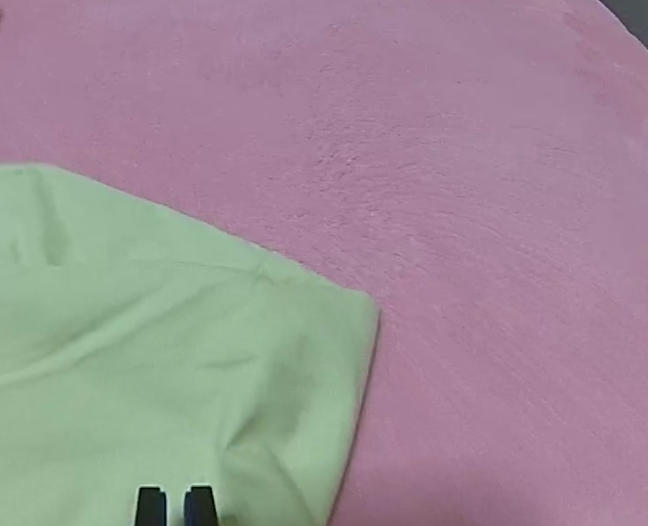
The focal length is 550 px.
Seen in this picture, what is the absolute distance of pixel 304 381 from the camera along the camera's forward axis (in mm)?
156

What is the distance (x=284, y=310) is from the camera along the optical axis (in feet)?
0.550

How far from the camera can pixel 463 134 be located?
0.259 metres

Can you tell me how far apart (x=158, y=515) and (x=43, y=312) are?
9.0 cm

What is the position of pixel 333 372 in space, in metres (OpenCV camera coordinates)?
(0.003, 0.033, 0.163)

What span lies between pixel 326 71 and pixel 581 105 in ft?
0.529

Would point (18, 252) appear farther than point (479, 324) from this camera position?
No

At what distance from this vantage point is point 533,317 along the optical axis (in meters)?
0.198

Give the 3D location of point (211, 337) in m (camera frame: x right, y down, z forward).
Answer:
(-0.033, 0.022, 0.158)

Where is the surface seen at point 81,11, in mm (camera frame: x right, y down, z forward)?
(-140, -167, 297)

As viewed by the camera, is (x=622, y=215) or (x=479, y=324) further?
(x=622, y=215)

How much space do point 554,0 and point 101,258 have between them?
0.431 meters

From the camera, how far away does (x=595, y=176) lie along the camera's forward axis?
261mm

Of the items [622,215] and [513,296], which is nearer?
[513,296]

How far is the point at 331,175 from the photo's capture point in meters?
0.227

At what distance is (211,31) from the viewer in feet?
0.943

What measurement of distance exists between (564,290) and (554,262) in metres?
0.014

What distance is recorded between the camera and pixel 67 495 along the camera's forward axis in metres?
0.123

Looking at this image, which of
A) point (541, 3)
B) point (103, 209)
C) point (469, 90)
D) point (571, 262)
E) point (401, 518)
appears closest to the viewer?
point (401, 518)

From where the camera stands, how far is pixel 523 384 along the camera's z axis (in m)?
0.180

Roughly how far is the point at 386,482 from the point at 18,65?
10.97 inches

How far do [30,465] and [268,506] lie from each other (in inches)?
2.65

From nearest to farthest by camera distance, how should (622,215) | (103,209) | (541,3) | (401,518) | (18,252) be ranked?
(401,518)
(18,252)
(103,209)
(622,215)
(541,3)
